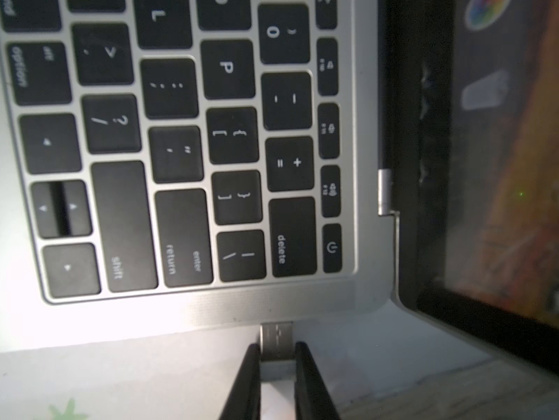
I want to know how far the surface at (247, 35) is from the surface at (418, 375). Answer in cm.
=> approx 14.3 cm
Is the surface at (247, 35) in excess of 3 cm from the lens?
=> yes
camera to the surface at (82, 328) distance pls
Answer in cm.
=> I'd say 7.6 cm.
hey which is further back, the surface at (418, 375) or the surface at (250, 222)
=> The farther one is the surface at (418, 375).
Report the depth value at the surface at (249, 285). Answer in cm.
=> 8.3 cm or so.
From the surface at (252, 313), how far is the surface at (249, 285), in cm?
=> They're about 1.0 cm apart.
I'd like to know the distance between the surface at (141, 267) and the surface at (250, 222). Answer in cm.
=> It comes to 3.9 cm.
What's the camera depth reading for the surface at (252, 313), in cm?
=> Roughly 8.4 cm from the viewpoint.
